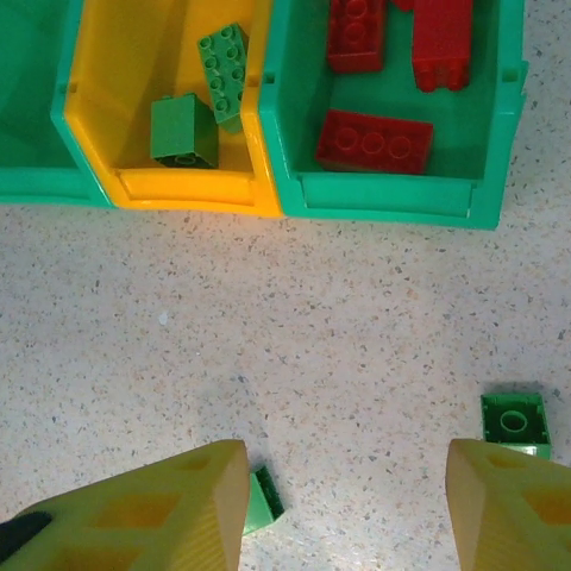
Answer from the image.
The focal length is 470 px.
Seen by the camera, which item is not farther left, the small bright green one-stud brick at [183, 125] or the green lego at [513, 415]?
The green lego.

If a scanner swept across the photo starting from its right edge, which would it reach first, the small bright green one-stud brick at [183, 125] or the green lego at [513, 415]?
The green lego.

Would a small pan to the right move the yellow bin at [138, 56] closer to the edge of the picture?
Yes.

